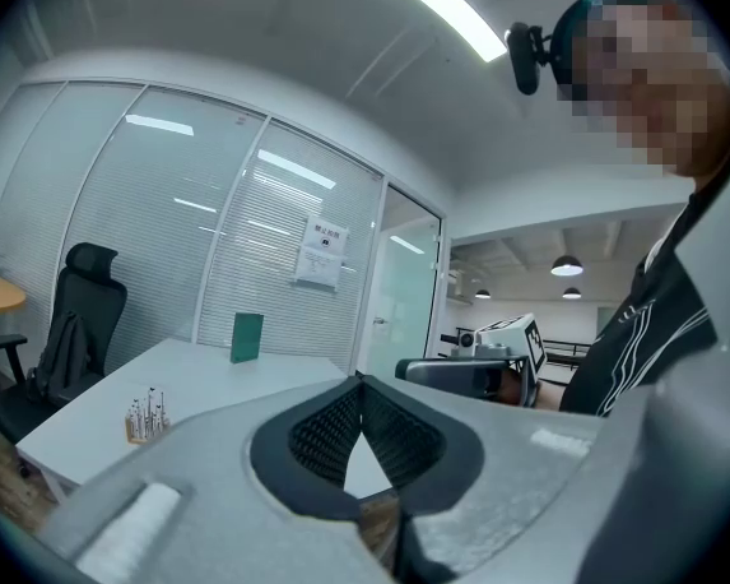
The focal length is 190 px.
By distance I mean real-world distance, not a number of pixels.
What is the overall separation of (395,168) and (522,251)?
187.92 inches

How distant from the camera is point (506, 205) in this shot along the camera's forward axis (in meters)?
1.677

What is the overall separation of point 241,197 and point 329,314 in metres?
1.004

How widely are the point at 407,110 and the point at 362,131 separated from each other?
760 mm

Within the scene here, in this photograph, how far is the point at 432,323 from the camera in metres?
2.042

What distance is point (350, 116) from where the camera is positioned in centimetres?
143.5

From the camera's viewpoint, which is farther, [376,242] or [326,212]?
[376,242]

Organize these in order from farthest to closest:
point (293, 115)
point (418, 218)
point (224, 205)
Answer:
1. point (418, 218)
2. point (293, 115)
3. point (224, 205)

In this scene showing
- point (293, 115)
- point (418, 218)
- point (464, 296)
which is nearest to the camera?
point (293, 115)

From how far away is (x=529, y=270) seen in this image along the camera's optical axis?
4.558 metres

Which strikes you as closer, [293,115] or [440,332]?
[293,115]

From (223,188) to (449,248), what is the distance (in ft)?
7.519

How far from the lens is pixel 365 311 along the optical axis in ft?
5.020

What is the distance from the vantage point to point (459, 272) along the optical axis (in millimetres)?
4966

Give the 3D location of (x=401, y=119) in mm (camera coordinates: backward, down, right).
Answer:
(-1723, -1987, 431)

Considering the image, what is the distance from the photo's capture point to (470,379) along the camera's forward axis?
5.79 inches

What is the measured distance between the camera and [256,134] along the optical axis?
1037mm

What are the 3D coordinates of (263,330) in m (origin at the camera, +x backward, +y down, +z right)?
(-1.132, 0.252, -0.645)

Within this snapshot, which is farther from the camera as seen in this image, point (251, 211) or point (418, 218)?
point (418, 218)

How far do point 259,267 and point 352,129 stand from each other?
1.502m

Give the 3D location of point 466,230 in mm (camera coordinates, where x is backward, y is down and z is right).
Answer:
(-2040, -718, 1200)

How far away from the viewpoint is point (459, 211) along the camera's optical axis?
218.1 centimetres

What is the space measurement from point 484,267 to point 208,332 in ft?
20.119
